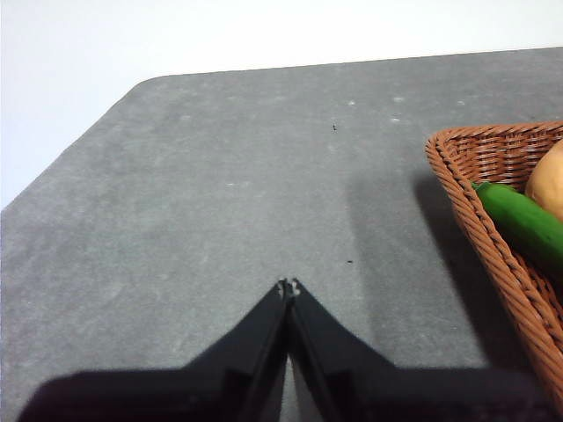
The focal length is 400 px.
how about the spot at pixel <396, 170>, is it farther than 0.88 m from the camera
nope
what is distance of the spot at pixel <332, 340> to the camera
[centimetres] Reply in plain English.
The spot at pixel <332, 340> sits 9 cm from the camera.
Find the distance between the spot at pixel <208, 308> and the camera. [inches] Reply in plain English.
The spot at pixel <208, 308> lies at roughly 11 in from the camera.
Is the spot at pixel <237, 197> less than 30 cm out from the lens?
nope
